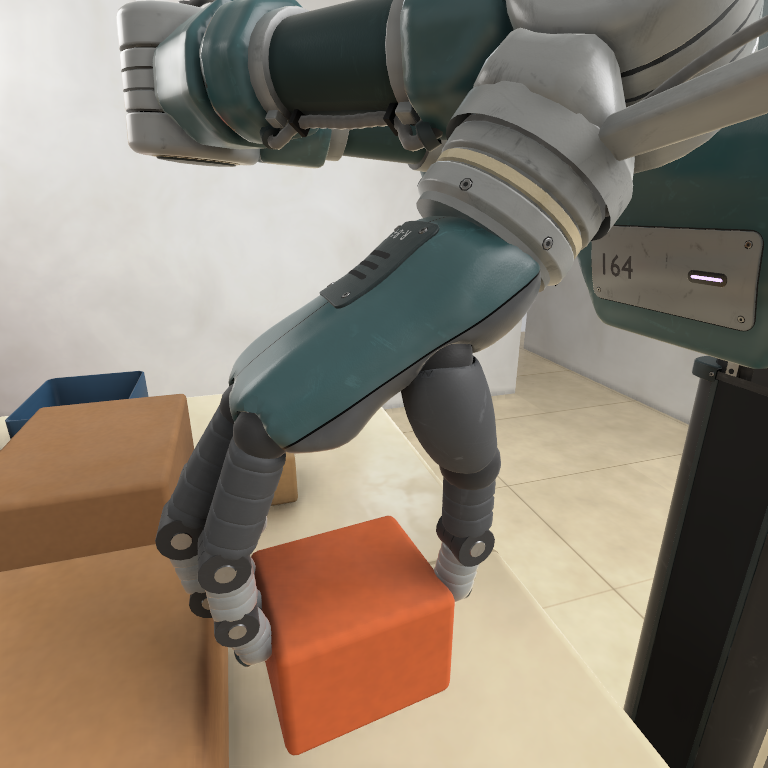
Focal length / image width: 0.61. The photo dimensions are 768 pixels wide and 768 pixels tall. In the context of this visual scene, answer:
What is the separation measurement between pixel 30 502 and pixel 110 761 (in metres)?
0.204

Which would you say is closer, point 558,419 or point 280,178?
point 280,178

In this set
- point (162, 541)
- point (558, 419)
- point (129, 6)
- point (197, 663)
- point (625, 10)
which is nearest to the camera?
point (625, 10)

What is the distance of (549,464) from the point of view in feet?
7.005

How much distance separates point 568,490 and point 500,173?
1993 millimetres

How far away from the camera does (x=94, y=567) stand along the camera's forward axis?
24.8cm

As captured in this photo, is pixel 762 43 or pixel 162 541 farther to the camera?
pixel 762 43

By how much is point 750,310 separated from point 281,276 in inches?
87.38

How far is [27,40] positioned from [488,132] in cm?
243.9

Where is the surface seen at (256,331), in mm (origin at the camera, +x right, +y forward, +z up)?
(-629, 2376, 259)

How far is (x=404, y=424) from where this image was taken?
253.7 centimetres

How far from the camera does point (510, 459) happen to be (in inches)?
85.78

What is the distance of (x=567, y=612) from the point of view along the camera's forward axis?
4.431 ft

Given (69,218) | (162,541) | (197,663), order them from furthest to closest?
(69,218) → (197,663) → (162,541)

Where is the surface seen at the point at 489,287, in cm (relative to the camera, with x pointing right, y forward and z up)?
(3.1, 14.0, 2.8)

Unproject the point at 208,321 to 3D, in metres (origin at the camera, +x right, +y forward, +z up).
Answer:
(-0.836, 2.294, 0.298)

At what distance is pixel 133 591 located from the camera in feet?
0.761

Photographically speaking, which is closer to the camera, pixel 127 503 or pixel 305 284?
pixel 127 503

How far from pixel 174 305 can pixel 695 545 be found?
2218 millimetres

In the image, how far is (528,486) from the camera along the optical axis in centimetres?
196.6

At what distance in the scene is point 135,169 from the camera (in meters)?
2.012

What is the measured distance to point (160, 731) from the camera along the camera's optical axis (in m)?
0.170

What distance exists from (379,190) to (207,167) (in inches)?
30.81
